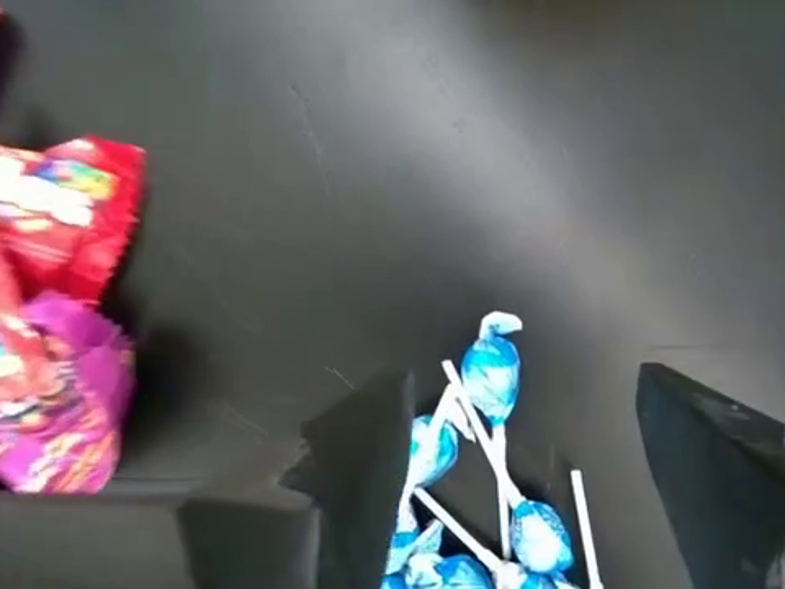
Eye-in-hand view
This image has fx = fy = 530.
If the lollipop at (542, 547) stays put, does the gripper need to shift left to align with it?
no

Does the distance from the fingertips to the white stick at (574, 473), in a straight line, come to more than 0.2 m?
no

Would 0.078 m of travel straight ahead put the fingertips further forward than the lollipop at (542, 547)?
yes

